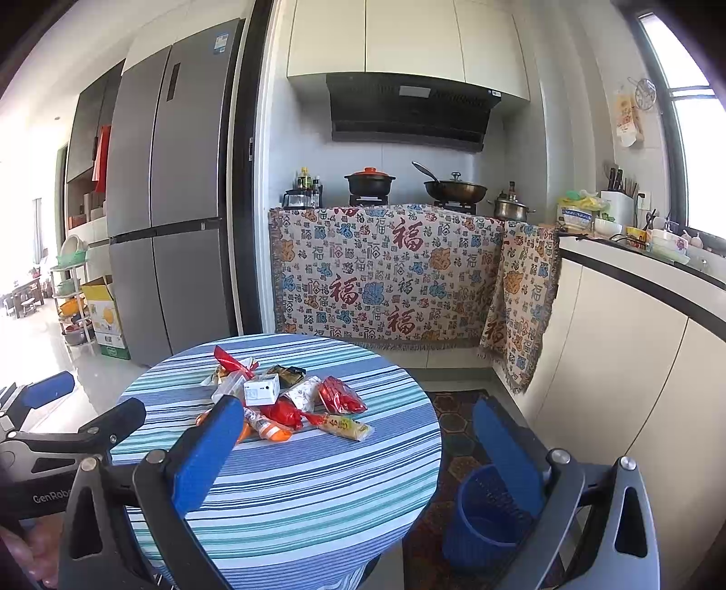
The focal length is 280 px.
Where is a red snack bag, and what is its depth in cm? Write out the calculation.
Pixel: (339, 398)
Edges: (322, 382), (353, 413)
Size in pixels = sqrt((353 - 322)**2 + (413 - 382)**2) = 44 px
True size ~ 7.8 cm
Distance from the camera = focal length * true size / size in pixels = 280 * 7.8 / 44 = 49.6 cm
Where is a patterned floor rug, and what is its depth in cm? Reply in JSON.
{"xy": [422, 535], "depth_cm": 58.2}
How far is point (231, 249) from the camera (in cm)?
105.6
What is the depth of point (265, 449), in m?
0.390
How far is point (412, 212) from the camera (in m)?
1.009
